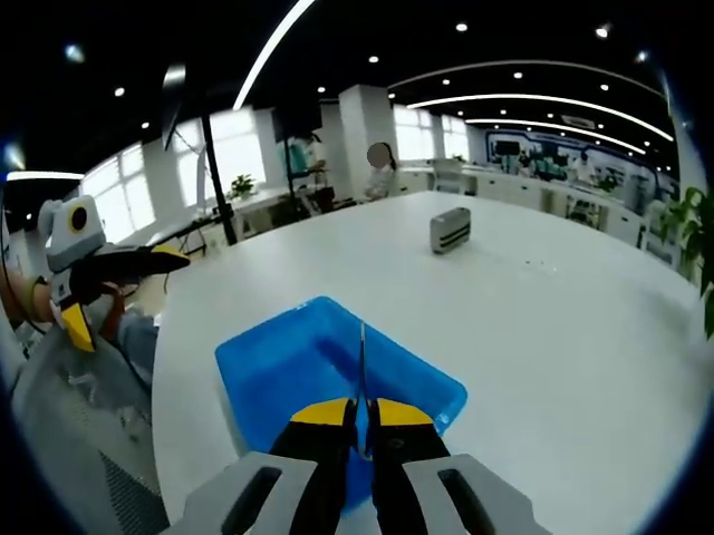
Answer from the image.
How much more depth does the spot at (383,157) have than the spot at (200,356)? Round it.
=> 161 cm
closer one? the spot at (377,217) / the container at (290,369)
=> the container at (290,369)
camera to the spot at (290,363) distance pls
Round it.
=> 21 cm
the depth at the spot at (413,291)? Round it.
=> 31 cm
How far back from the lens is the spot at (174,168)? Round it.
=> 262 cm
